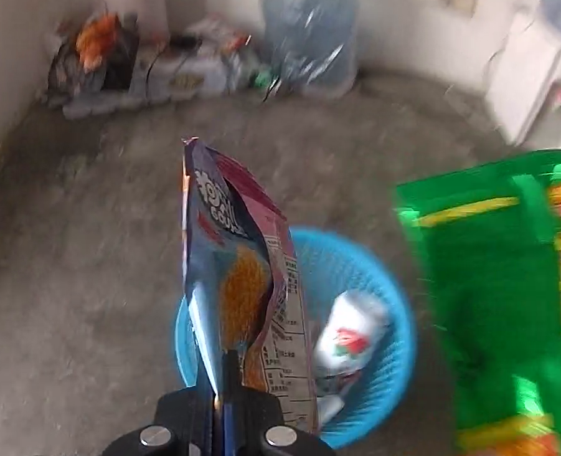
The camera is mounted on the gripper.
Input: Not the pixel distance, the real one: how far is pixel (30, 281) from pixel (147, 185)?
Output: The distance is about 31.8cm.
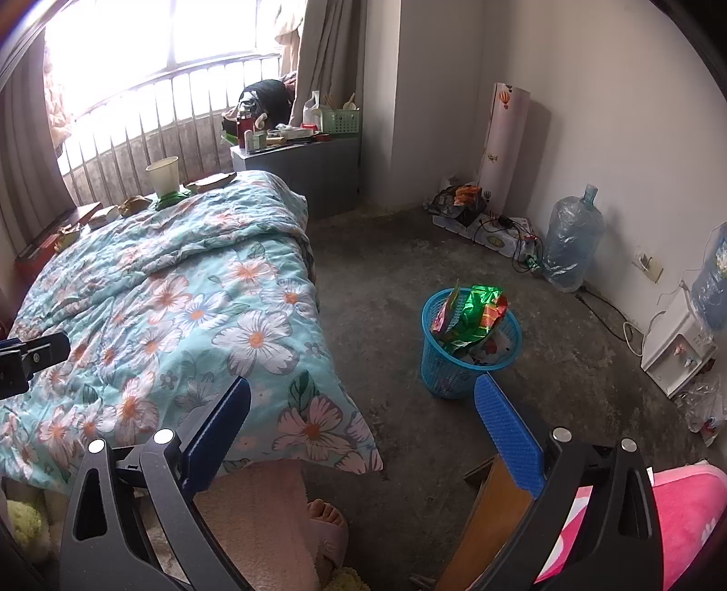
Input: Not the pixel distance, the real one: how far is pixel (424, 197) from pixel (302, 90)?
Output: The distance is about 91.9cm.
